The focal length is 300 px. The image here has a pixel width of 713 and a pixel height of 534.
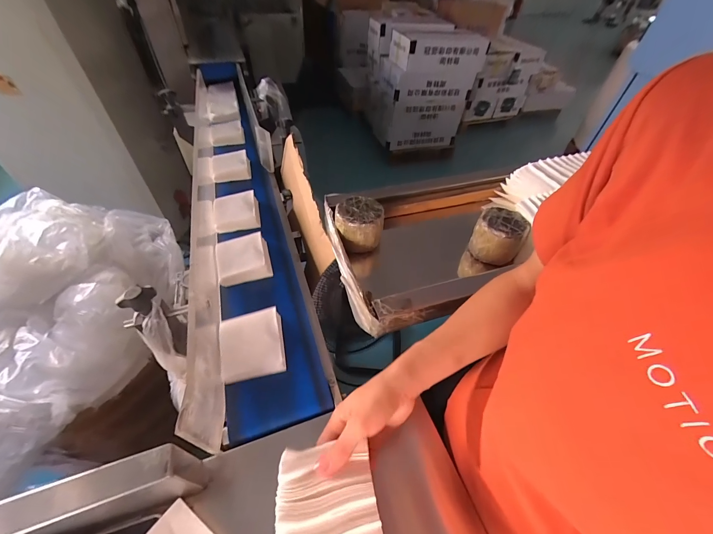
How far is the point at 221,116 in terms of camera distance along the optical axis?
39.08 inches

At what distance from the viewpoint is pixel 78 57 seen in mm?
1076

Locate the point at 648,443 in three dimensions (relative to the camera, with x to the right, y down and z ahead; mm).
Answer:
(170, 103, 177)

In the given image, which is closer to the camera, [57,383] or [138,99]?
[57,383]

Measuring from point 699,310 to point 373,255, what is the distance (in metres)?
0.464

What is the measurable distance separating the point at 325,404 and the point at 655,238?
401mm

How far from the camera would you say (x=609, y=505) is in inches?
7.74

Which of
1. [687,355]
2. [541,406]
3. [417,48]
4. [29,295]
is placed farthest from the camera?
[417,48]

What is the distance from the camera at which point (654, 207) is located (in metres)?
0.195

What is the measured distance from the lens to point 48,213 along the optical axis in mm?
741

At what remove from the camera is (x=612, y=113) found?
1011 mm

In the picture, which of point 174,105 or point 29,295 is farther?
point 174,105

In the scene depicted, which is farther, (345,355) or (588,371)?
(345,355)

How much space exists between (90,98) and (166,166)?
0.458 m

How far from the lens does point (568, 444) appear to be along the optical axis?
22.0cm

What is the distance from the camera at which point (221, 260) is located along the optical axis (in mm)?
568

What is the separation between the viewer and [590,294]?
204 millimetres

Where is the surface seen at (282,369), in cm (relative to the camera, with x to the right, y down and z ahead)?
(-11.2, 15.5, 46.2)

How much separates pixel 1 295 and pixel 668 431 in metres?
1.048

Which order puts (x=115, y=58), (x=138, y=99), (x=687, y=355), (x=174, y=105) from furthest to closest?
(x=138, y=99), (x=115, y=58), (x=174, y=105), (x=687, y=355)

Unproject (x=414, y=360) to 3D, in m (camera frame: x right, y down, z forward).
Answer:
(0.069, 0.111, 0.361)

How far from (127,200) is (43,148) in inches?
13.74

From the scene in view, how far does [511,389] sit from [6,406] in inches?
33.06
